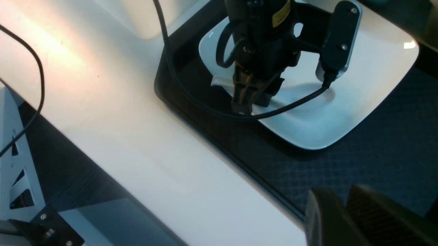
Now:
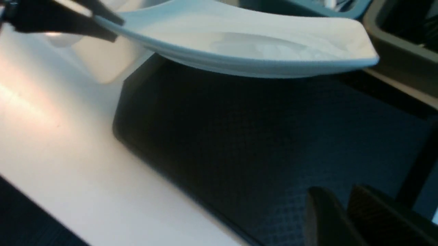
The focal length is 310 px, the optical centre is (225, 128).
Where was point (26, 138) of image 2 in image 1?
[67, 86]
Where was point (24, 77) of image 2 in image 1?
[67, 25]
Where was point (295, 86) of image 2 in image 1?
hidden
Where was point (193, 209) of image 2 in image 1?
[227, 174]
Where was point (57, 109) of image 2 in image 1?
[98, 61]
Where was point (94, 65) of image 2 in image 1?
[139, 17]
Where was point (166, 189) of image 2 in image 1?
[201, 151]
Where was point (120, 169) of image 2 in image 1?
[157, 127]
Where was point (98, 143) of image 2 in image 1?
[137, 98]
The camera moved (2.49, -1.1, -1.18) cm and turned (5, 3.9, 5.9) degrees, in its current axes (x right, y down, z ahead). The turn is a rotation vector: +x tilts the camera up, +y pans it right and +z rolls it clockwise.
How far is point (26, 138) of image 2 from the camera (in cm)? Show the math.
Match in image 1: (67, 86)
Lens distortion: small
Without the rotation = (67, 86) rotated by (-5, -3.9, -5.9) degrees = (38, 130)
Parallax in x = 38 − 26 = 12 px
Pixels from centre = 38 − 225 = -187 px
Depth = (focal length × move right − pixels from centre × move ahead) ÷ parallax = (310 × 2.49 − (-187) × (-1.18)) ÷ 12 = (771.9 − 220.66) ÷ 12 = 551.24 ÷ 12 = 45.9 cm
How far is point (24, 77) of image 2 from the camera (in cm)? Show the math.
Match in image 1: (67, 25)
Lens distortion: small
Without the rotation = (67, 25) rotated by (-5, -3.9, -5.9) degrees = (35, 69)
Parallax in x = 35 − 24 = 11 px
Pixels from centre = 35 − 225 = -190 px
Depth = (focal length × move right − pixels from centre × move ahead) ÷ parallax = (310 × 2.49 − (-190) × (-1.18)) ÷ 11 = (771.9 − 224.2) ÷ 11 = 547.7 ÷ 11 = 49.8 cm
